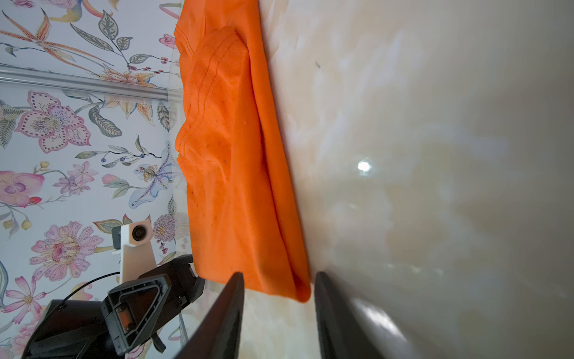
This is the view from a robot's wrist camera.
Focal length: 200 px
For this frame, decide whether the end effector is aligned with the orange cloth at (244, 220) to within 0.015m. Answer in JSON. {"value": false}
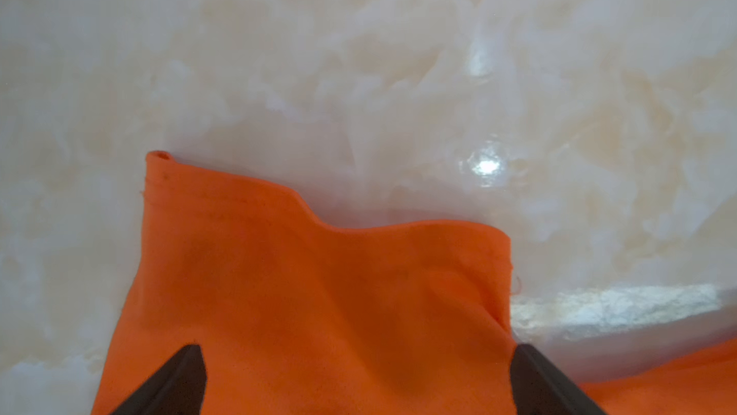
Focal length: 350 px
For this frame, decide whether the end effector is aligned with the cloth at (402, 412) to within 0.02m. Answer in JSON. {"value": false}
